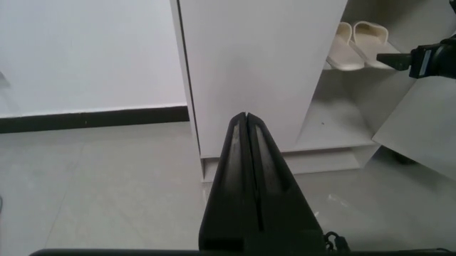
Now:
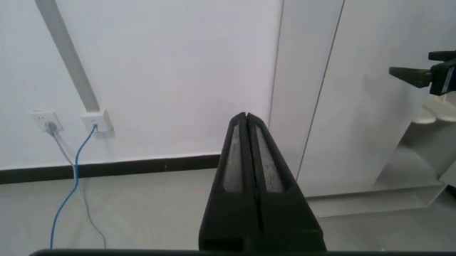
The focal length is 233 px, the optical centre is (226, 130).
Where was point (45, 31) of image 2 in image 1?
out of view
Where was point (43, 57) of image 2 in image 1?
out of view
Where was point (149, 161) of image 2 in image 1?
[61, 116]
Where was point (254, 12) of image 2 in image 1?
out of view
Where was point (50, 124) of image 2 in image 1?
out of view
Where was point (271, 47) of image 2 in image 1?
out of view
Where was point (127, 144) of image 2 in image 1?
[29, 96]
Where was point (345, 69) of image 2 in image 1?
out of view
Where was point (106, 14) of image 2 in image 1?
out of view
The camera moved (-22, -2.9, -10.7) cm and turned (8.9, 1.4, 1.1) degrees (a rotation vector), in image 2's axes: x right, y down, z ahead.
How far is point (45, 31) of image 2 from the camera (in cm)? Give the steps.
In image 1: out of view, so can't triangulate
Depth by eye ≈ 48.5 cm
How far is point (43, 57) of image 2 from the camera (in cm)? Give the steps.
In image 1: out of view, so can't triangulate
Depth by eye ≈ 51.4 cm
